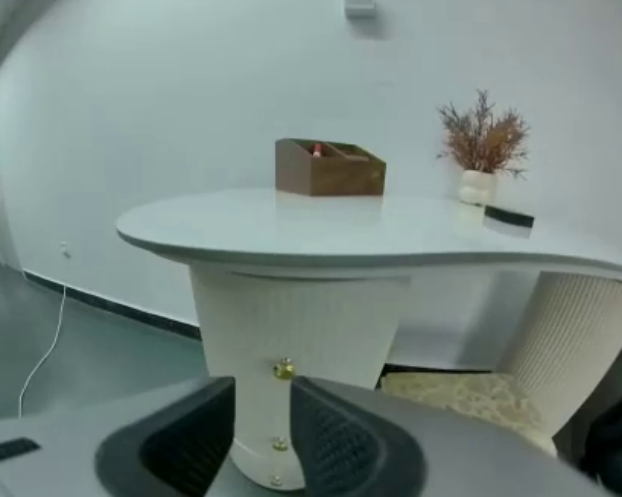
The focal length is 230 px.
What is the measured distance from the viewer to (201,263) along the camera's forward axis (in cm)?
14.9

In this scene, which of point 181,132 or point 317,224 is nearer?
point 317,224

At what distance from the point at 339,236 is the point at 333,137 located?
0.612m

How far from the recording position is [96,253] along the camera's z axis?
927 millimetres

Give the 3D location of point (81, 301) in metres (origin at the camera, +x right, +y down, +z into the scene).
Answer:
(-1.499, 0.343, 1.018)

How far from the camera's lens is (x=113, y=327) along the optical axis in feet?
3.007

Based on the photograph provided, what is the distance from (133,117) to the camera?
71.3 cm

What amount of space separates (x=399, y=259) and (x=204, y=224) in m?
0.178

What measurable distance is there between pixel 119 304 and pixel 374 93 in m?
1.564

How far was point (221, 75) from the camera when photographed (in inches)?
25.79

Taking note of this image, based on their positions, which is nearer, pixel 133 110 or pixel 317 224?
pixel 317 224

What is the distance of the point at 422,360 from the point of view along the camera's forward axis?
3.186ft

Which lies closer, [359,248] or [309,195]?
[359,248]

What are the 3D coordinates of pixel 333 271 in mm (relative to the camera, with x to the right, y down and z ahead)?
(15, 15, 152)

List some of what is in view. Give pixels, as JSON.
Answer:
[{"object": "ribbed pedestal", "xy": [289, 309]}]

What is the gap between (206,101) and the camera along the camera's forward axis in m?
0.687

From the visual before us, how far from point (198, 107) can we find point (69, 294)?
1.553 meters

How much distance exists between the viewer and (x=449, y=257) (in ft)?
0.563
